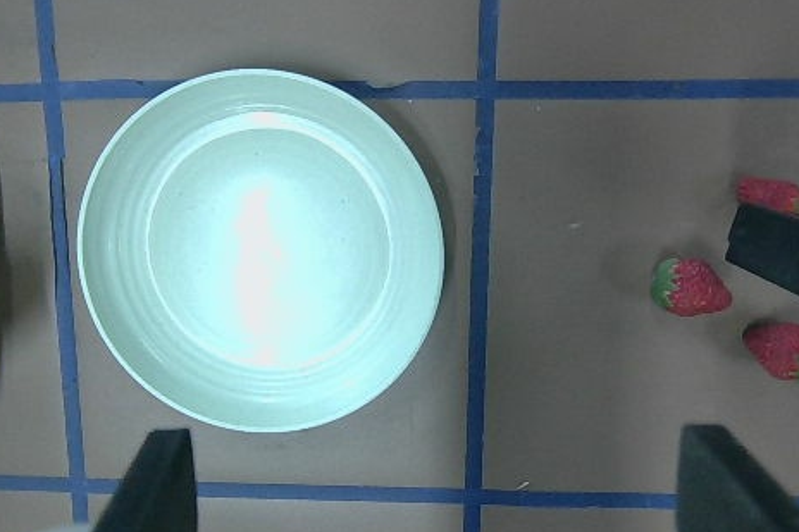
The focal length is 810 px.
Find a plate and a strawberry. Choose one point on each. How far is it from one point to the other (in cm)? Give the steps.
Plate: at (262, 238), depth: about 44.3 cm
Strawberry: at (686, 286), depth: about 41.4 cm
Gap in the image plane: about 22.3 cm
Depth gap = 44.3 - 41.4 = 2.9 cm
Total distance = sqrt(gap in the image plane^2 + depth gap^2) = sqrt(22.3^2 + 2.9^2) = 22.5 cm
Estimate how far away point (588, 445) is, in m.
0.46
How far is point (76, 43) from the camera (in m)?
0.43
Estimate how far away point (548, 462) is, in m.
0.46
